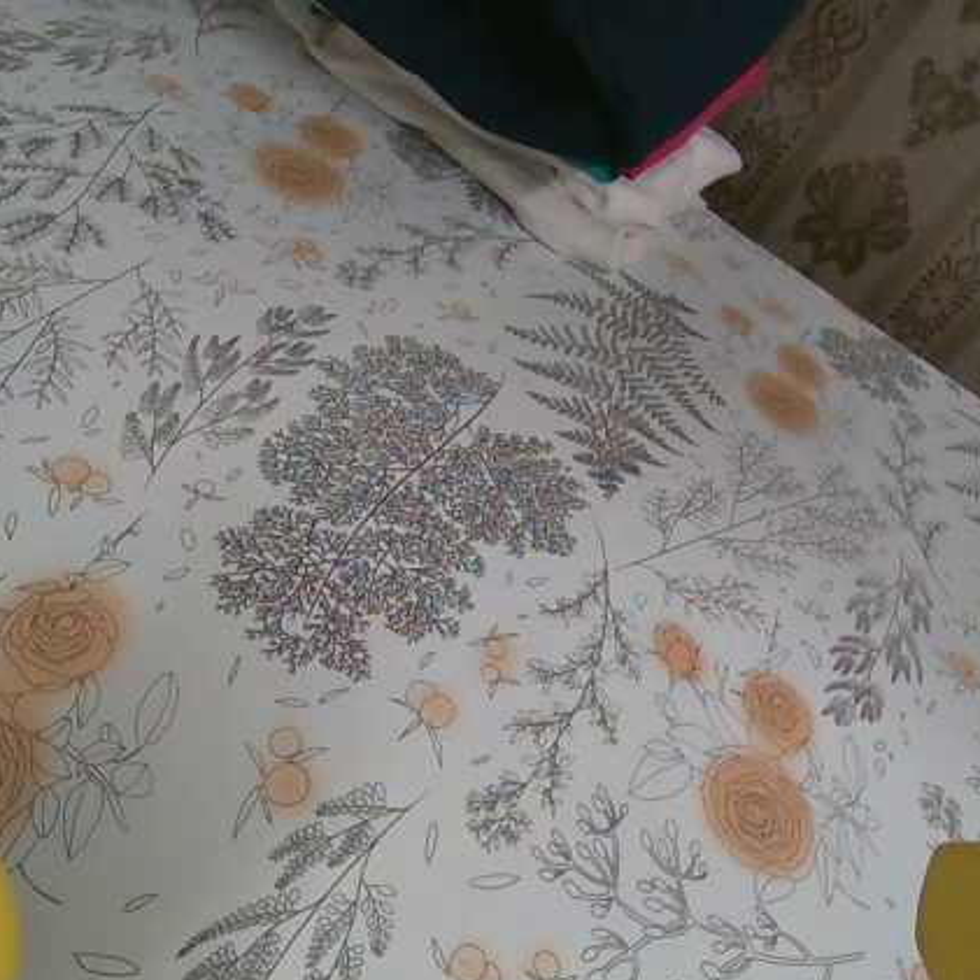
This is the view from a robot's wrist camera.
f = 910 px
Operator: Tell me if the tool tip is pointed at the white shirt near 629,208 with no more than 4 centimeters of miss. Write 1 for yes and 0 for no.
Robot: 0
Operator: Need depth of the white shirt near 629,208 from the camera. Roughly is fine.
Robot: Approx. 42 centimeters
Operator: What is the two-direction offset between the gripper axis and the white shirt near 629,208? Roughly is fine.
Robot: Right 8 centimeters and up 4 centimeters
